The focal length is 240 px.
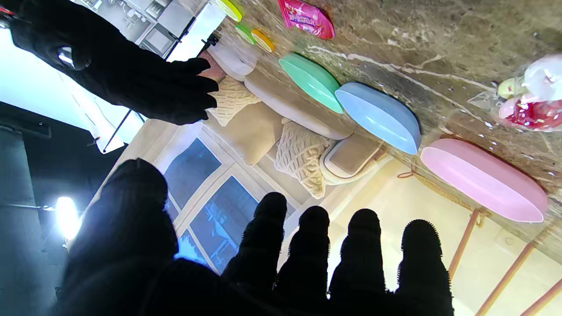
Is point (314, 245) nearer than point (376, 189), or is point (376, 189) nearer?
point (314, 245)

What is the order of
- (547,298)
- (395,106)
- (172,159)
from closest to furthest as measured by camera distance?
(395,106) < (547,298) < (172,159)

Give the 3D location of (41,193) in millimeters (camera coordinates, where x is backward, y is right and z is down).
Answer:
(-2590, -2661, 350)

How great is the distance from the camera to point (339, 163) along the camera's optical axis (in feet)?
2.123

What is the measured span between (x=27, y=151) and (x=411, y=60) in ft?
12.371

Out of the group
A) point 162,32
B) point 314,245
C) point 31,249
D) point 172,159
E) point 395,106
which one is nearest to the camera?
point 314,245

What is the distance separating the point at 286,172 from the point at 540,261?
1.812 ft

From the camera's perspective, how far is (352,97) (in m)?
0.315

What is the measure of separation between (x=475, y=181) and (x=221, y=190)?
0.612 m

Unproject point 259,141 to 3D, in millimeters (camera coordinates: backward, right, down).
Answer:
(-776, -79, -67)

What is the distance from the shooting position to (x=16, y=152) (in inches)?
98.02

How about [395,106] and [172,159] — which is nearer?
[395,106]

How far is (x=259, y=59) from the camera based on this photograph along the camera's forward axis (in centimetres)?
60.8

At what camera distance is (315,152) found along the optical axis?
67.8 cm

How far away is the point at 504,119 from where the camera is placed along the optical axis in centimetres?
18.0

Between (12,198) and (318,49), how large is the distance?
3230mm

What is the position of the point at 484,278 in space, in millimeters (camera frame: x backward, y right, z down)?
(-478, 404, 236)

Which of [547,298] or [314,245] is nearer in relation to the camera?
[314,245]

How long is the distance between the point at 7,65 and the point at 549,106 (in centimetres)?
339.8

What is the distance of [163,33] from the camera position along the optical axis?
5.486 ft

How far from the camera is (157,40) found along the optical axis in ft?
5.496

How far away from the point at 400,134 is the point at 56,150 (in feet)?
12.083

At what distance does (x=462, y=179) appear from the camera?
0.325 m
